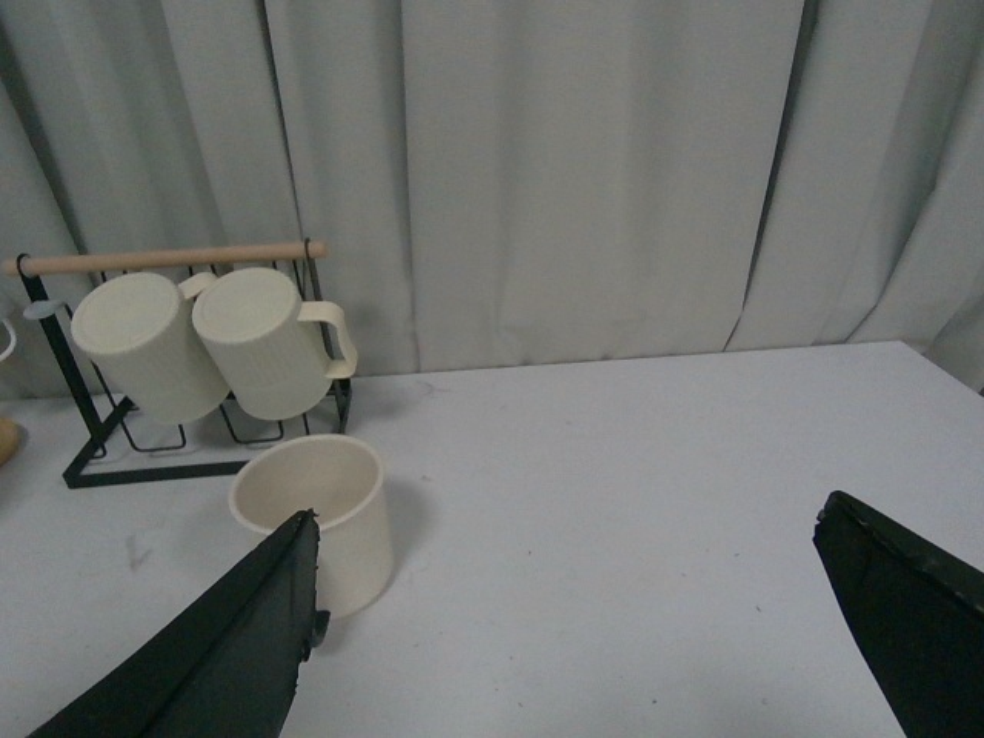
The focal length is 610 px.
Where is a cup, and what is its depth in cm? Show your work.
Location: (329, 475)
Edge pixels: (271, 448), (389, 575)
Apparent size = sqrt((389 - 271)^2 + (575 - 448)^2) = 173 px
Physical size: about 11.5 cm
Depth = focal length * physical size / apparent size = 610 * 11.5 / 173 = 40.5 cm
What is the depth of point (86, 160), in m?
0.496
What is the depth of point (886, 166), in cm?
56.5
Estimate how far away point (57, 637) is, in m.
0.384
